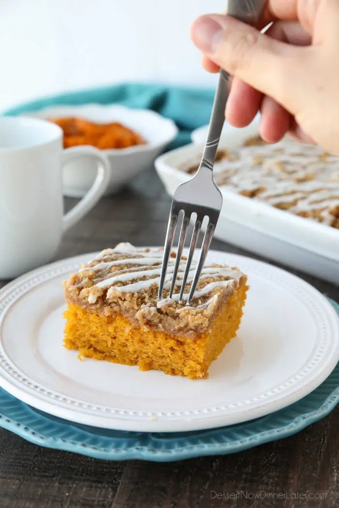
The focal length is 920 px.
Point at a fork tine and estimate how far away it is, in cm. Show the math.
Position in the image: (167, 248)
Endpoints: (160, 299), (173, 206)
Span in the image = sqrt((173 - 160)^2 + (299 - 206)^2) = 94 px
True span ≈ 5.0 cm
Distance = focal length * true span / span in the image = 920 * 5.0 / 94 = 48.9 cm
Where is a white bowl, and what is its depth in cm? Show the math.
Position in the image: (116, 157)
Endpoints: (66, 166), (177, 130)
Span in the image = sqrt((177 - 66)^2 + (166 - 130)^2) = 117 px
True span ≈ 9.6 cm
Distance = focal length * true span / span in the image = 920 * 9.6 / 117 = 75.5 cm
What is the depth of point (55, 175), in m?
0.597
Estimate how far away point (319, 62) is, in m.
0.425
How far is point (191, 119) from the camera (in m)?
0.913
